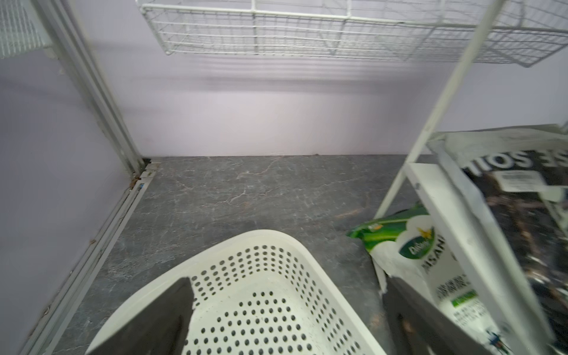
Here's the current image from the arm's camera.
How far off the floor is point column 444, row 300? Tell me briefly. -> It's 4.3 centimeters up.
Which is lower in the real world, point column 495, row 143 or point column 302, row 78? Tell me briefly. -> Point column 302, row 78 is lower.
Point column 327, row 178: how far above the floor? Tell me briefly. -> Its height is 0.0 centimeters.
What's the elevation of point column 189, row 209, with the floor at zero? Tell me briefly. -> It's 0.0 centimeters up.
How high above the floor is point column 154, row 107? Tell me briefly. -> It's 11.5 centimeters up.
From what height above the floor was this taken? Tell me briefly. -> It's 32.7 centimeters up.
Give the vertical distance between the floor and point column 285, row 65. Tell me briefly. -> It's 20.0 centimeters up.
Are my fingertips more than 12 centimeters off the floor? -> Yes.
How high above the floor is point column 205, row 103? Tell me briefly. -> Its height is 12.6 centimeters.
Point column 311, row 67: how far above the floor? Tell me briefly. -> Its height is 19.8 centimeters.
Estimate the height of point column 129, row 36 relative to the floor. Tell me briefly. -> Its height is 24.1 centimeters.
